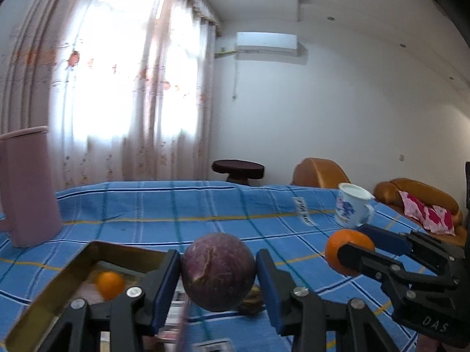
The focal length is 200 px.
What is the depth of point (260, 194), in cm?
46.3
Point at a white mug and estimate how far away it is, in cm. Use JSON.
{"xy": [350, 209], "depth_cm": 41.0}
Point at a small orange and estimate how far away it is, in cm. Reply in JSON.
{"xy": [110, 284], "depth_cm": 18.4}
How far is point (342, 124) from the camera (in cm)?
205.0
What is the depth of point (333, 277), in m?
0.253
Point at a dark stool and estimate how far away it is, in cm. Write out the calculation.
Location: (237, 169)
Edges: (211, 167), (263, 176)
Size in pixels = √((263 - 211)² + (176 - 167)²) = 53 px
Physical size ≈ 59.1 cm
Depth = focal length × physical size / size in pixels = 200 × 59.1 / 53 = 223.0 cm
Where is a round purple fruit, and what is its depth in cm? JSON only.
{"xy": [220, 280], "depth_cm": 9.5}
